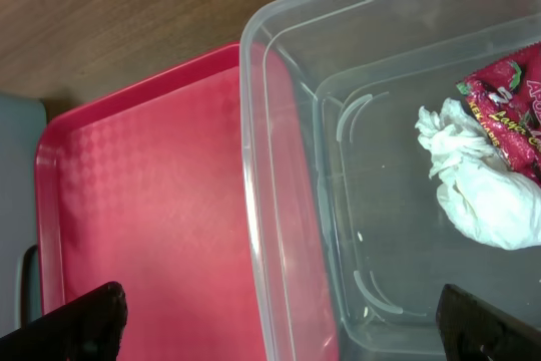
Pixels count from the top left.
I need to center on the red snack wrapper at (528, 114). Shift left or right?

I'd say right.

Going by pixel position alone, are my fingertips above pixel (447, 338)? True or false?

True.

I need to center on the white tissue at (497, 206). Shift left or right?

I'd say right.

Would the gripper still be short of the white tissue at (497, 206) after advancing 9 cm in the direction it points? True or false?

False.

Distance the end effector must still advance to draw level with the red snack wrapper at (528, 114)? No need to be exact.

4 in or so.

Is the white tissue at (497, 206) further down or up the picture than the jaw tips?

The white tissue at (497, 206) is further up in the picture.

